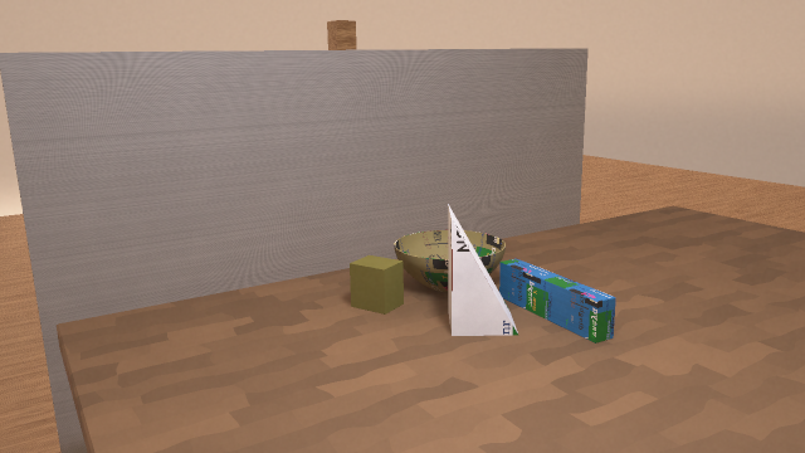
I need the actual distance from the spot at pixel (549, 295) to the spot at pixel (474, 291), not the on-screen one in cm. 9.0 cm
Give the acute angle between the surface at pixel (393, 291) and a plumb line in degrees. 0 degrees
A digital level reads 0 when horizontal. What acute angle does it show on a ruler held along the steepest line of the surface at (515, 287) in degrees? 90 degrees
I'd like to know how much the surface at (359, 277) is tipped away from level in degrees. 90 degrees
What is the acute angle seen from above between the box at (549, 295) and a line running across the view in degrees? 61 degrees
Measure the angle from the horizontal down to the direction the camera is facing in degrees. 14 degrees
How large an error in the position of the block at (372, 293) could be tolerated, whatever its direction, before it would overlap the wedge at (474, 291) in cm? 5.2 cm
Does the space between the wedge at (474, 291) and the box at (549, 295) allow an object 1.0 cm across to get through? Yes
